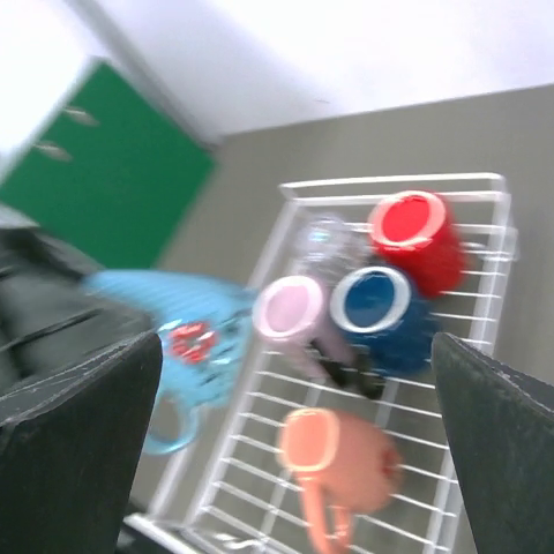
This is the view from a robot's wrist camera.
(1) Between the red mug at <413, 233> and the salmon-orange mug at <344, 461>, which is further from where the shot was taken? Reply in plain English.
Solution: The red mug, I'd say.
(2) I'd like the real length of the mauve-pink mug at <292, 322>, please. Reply in plain English.
Solution: Best guess, 11.4 centimetres.
(3) Quick check: width of the mauve-pink mug at <292, 322>? Reply in plain English.
Solution: Approximately 6.6 centimetres.
(4) What is the distance between the camera and the dark blue mug at <380, 311>? Reply in plain English.
Solution: Approximately 41.1 centimetres.
(5) Compute the real length of the red mug at <413, 233>. Reply in plain English.
Solution: 11.4 centimetres or so.
(6) To grasp the dark blue mug at <380, 311>, what opening width is needed? Reply in plain English.
Solution: About 7.2 centimetres, judging by the image.
